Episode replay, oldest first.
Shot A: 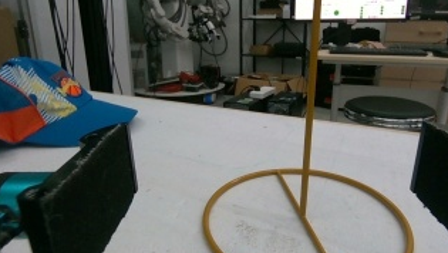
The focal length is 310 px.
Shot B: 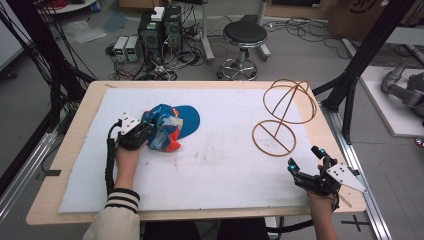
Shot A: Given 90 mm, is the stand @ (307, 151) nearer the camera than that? no
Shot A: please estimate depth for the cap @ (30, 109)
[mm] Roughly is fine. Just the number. 411
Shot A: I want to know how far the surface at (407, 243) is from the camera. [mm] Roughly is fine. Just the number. 211
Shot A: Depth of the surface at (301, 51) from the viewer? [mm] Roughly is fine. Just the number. 3014
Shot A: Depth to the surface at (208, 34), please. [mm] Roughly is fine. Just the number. 3123
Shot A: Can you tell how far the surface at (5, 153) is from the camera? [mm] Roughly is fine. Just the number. 385
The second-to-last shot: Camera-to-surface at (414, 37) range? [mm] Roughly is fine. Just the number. 2124
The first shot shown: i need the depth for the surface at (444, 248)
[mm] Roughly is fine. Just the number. 210
